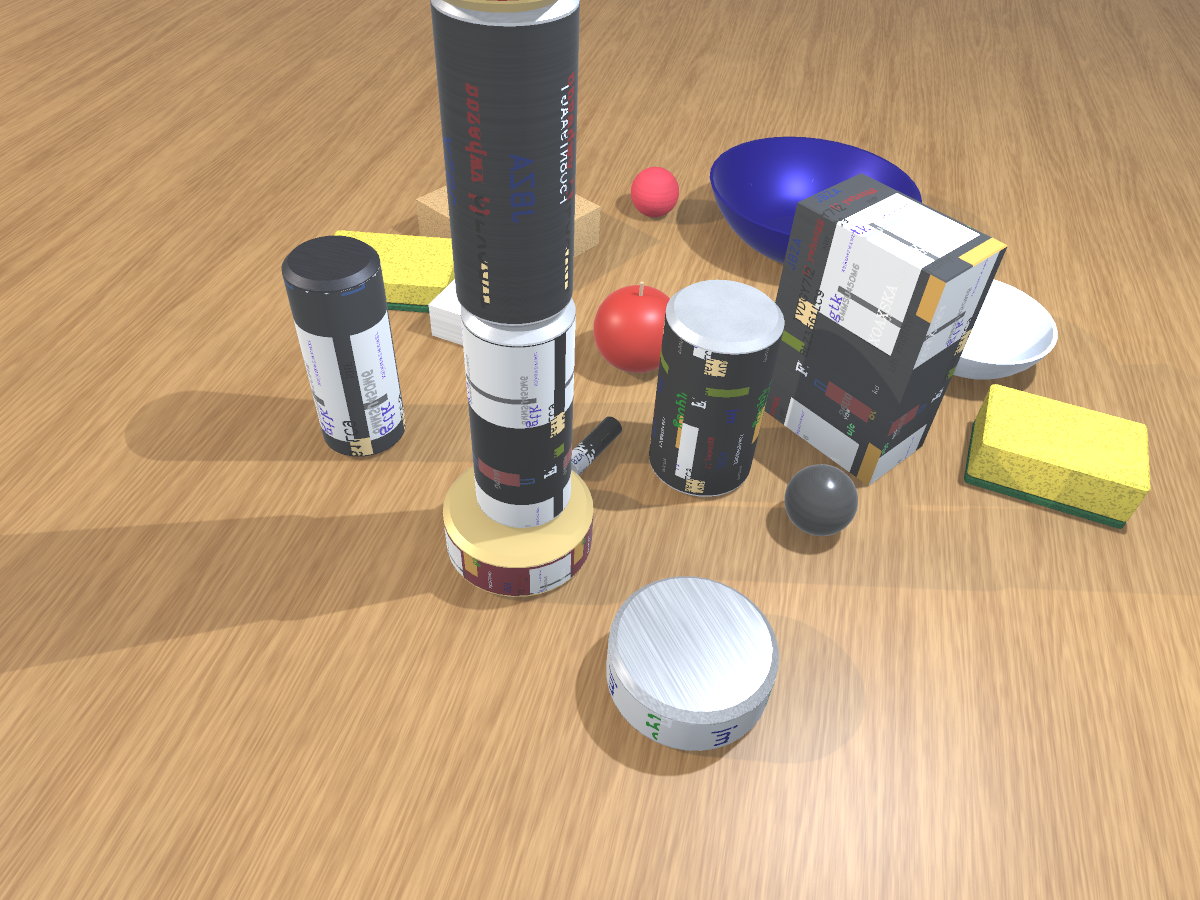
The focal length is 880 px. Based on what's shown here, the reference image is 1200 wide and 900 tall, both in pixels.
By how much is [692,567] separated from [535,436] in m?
0.140

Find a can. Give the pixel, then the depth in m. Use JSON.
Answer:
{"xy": [521, 416], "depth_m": 0.418}

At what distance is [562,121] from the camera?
32.9cm

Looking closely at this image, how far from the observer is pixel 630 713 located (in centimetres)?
42.9

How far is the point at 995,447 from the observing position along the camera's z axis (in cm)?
54.1

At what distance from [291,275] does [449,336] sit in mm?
183

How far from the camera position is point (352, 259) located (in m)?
0.483

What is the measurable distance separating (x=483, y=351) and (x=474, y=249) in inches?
2.02

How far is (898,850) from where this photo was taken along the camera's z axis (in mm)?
402

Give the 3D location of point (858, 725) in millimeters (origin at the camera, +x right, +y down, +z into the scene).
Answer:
(131, 140, 445)

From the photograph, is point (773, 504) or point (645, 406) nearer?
point (773, 504)

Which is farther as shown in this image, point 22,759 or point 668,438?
point 668,438

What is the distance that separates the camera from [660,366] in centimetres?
51.0

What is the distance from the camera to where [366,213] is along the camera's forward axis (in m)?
0.771

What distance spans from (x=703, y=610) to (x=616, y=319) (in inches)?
9.01

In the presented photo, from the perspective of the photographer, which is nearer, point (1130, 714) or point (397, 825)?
point (397, 825)

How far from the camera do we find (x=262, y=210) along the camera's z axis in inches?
30.21

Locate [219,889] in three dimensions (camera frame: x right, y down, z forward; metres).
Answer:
(-0.164, 0.189, 0.378)

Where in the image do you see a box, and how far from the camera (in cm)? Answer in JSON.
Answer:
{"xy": [874, 321], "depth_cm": 50.0}
